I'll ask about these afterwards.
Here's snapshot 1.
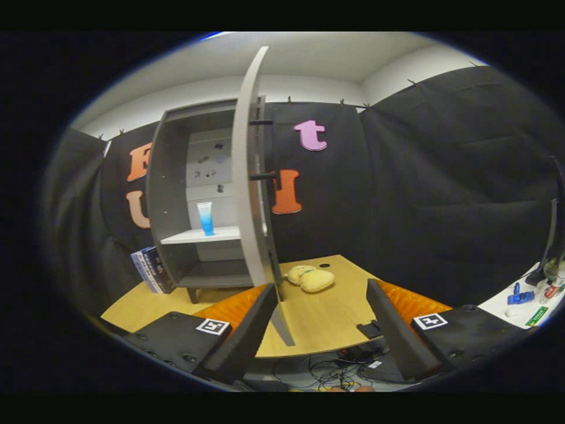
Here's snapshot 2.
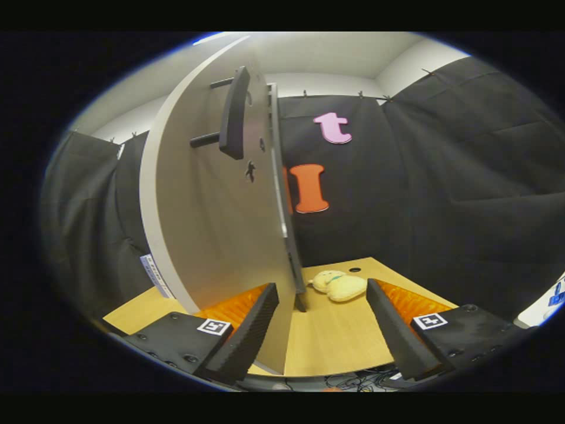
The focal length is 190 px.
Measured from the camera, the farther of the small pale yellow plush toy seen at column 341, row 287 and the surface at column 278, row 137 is the small pale yellow plush toy seen at column 341, row 287.
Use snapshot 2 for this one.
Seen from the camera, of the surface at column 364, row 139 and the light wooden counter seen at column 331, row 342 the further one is the surface at column 364, row 139.
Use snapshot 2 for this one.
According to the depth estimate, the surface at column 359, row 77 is 145.3 cm from the camera.
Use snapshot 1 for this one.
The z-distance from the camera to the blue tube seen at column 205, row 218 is 61.3 cm.
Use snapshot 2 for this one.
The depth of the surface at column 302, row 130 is 114.4 cm.
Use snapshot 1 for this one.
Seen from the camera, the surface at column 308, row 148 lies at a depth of 126.7 cm.
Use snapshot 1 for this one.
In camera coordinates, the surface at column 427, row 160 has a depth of 92.3 cm.
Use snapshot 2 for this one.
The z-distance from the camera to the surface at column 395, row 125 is 109.7 cm.
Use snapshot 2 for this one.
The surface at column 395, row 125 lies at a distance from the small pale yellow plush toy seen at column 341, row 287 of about 130.1 cm.
